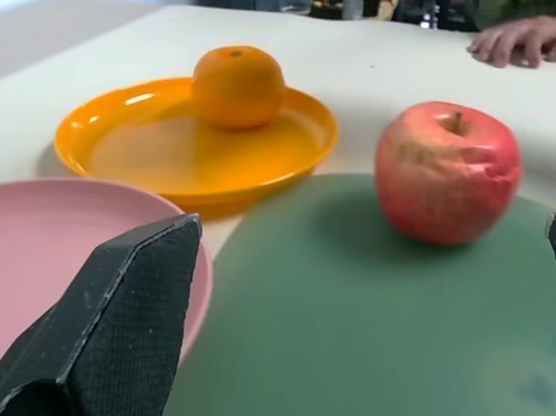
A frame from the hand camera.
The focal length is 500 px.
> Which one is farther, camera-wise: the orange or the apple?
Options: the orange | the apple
the orange
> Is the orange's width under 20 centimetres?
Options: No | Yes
Yes
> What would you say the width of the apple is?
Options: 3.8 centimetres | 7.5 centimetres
7.5 centimetres
